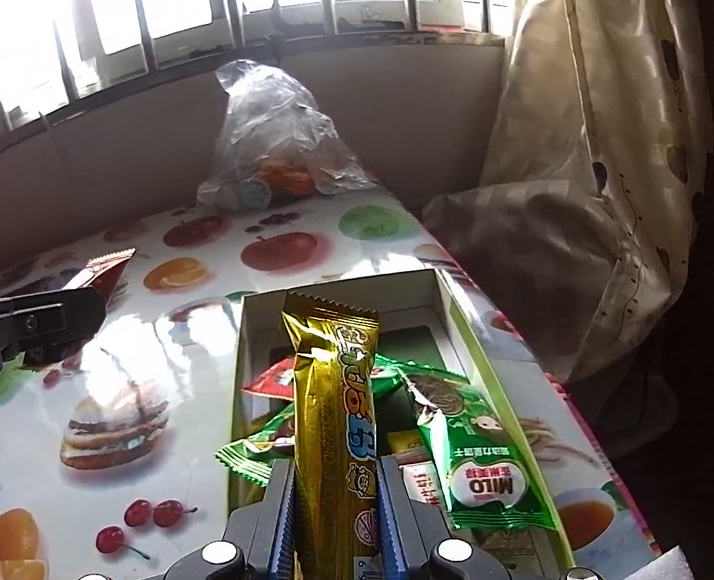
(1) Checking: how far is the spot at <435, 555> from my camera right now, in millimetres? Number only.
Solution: 68
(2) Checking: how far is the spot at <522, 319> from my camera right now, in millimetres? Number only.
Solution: 589
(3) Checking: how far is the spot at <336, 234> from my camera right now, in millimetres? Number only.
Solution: 458
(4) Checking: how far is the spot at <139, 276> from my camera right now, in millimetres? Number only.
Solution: 436
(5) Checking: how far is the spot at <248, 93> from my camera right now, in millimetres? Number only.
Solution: 461
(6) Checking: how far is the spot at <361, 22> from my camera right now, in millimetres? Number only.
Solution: 602
